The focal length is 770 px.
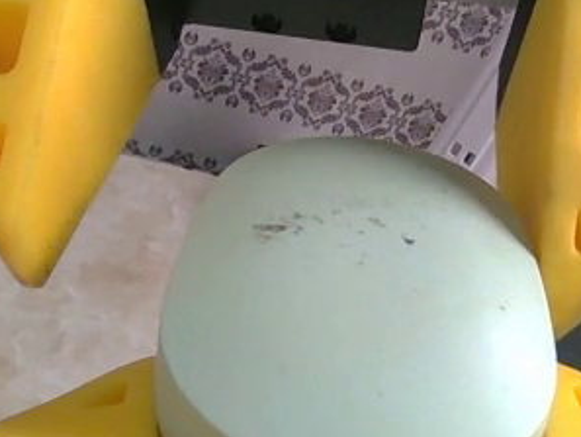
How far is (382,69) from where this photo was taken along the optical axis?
0.786 m

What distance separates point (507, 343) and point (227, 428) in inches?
1.05

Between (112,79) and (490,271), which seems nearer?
(490,271)

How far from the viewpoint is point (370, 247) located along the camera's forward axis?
0.081m

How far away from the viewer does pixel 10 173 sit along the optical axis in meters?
0.098

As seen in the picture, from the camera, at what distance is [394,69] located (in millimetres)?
787

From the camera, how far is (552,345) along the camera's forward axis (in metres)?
0.077

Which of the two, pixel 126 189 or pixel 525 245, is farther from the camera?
pixel 126 189

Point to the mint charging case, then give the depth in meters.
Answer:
(353,318), 0.073 meters

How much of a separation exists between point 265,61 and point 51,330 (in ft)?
1.150

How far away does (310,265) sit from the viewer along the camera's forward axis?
7.8 centimetres

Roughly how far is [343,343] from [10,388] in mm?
466

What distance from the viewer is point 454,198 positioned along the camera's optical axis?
0.291 feet

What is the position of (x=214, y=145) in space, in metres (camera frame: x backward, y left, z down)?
(-0.820, 0.080, -0.078)

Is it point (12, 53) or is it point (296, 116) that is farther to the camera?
point (296, 116)

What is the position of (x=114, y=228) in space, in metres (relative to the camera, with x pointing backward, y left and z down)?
(-0.643, 0.143, 0.007)

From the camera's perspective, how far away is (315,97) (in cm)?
79.6
